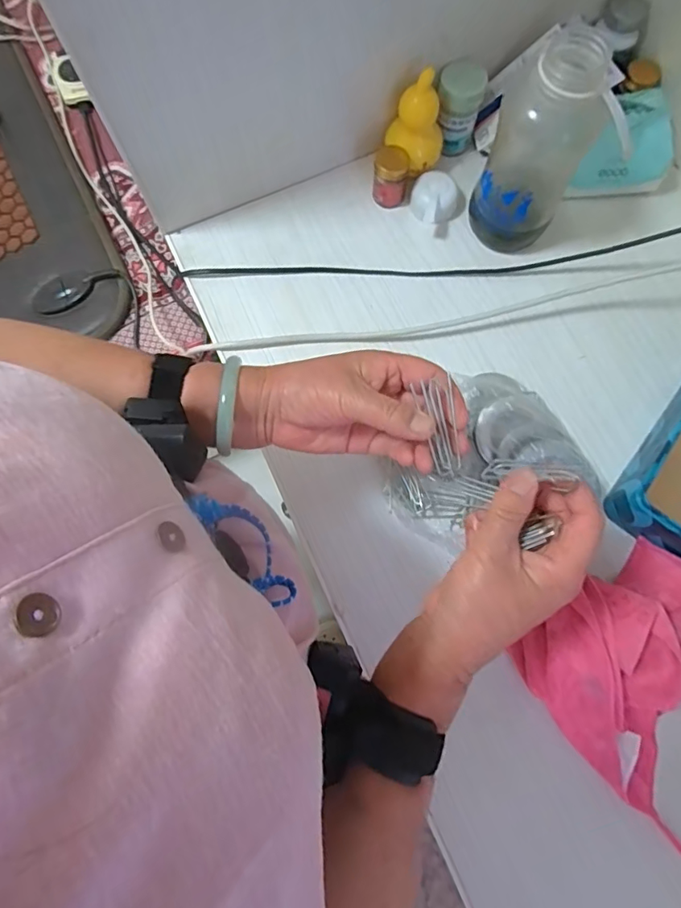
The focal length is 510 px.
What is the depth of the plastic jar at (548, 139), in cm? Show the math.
Edges: (597, 31), (480, 242)
True size ≈ 23.7 cm
Size in the image = sqrt((597 - 480)^2 + (242 - 31)^2) = 241 px
Distance from the camera = focal length * true size / size in the image = 510 * 23.7 / 241 = 50.2 cm
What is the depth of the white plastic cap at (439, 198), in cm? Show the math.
Edges: (434, 170), (434, 227)
True size ≈ 6.5 cm
Size in the image = 227 - 170 = 57 px
Distance from the camera = focal length * true size / size in the image = 510 * 6.5 / 57 = 58.2 cm
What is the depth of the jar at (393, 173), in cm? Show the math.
Edges: (392, 146), (389, 209)
True size ≈ 7.1 cm
Size in the image = sqrt((392 - 389)^2 + (209 - 146)^2) = 63 px
Distance from the camera = focal length * true size / size in the image = 510 * 7.1 / 63 = 57.5 cm
